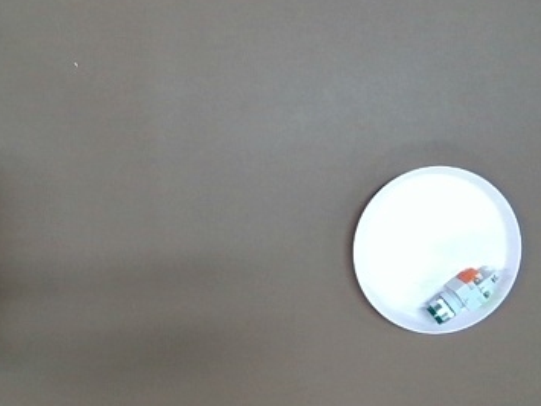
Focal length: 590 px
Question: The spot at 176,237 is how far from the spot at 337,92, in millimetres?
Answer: Around 239 mm.

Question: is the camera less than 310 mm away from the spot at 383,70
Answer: No.

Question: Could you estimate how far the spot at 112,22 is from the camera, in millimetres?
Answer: Around 642 mm.

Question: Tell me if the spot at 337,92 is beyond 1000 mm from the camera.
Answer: No.

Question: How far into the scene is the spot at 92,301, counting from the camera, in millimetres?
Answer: Around 658 mm.

